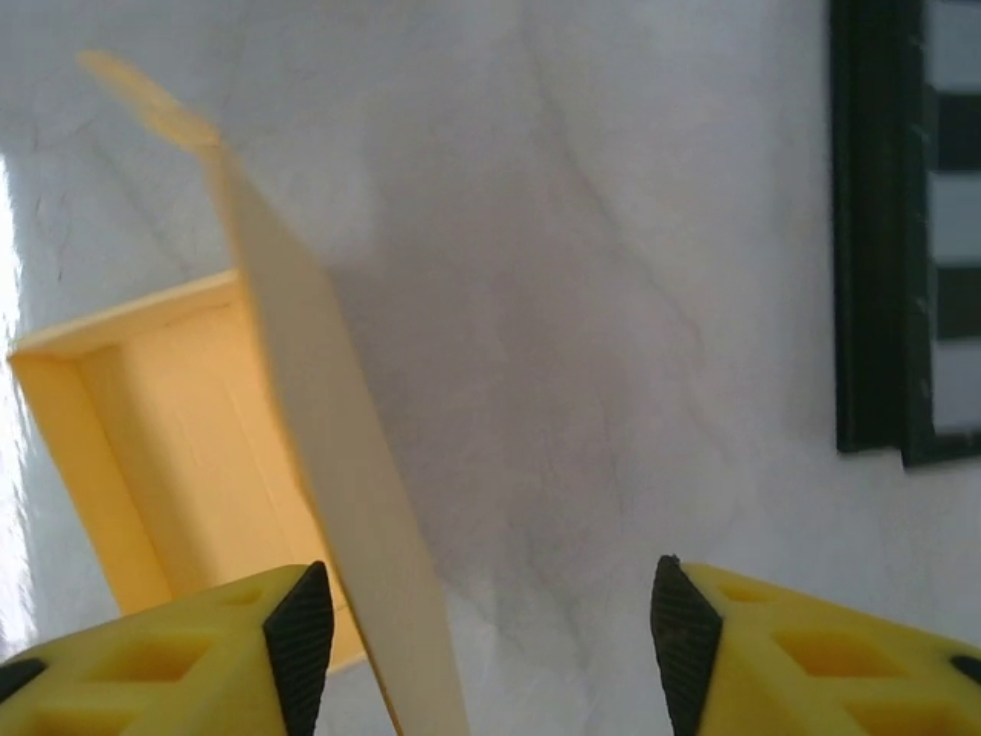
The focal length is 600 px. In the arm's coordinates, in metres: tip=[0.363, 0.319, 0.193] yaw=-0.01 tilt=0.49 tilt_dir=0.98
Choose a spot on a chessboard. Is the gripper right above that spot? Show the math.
Chessboard: pixel (905, 230)
Spot straight below the gripper: (378, 430)
Offset right in the picture ≈ 0.241 m
Offset up in the picture ≈ 0.086 m
Picture right, in the arm's axes = (cos(yaw), sin(yaw)) = (cos(-0.01), sin(-0.01)) = (1.000, -0.010)
Picture up, in the arm's axes = (-sin(yaw), cos(yaw)) = (0.010, 1.000)
Move = offset right * picture right + offset up * picture up = 0.241 * (1.000, -0.010) + 0.086 * (0.010, 1.000) = (0.242, 0.084) m
New position = tip + move = (0.363, 0.319) + (0.242, 0.084) = (0.605, 0.403) m
Length of the move = sqrt(0.242^2 + 0.084^2) = 0.256 m
Lined up (within 0.02 m)? 0.256 >= 0.02, so no
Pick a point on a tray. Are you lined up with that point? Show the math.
Tray: pixel (154, 430)
Spot straight below the gripper: (378, 430)
Offset right in the picture ≈ -0.090 m
Offset up in the picture ≈ 0.004 m
Picture right, in the arm's axes = (cos(yaw), sin(yaw)) = (cos(-0.01), sin(-0.01)) = (1.000, -0.010)
Picture up, in the arm's axes = (-sin(yaw), cos(yaw)) = (0.010, 1.000)
Move = offset right * picture right + offset up * picture up = -0.090 * (1.000, -0.010) + 0.004 * (0.010, 1.000) = (-0.090, 0.005) m
New position = tip + move = (0.363, 0.319) + (-0.090, 0.005) = (0.273, 0.324) m
Length of the move = sqrt((-0.090)^2 + 0.005^2) = 0.090 m
Lined up (within 0.02 m)? 0.090 >= 0.02, so no
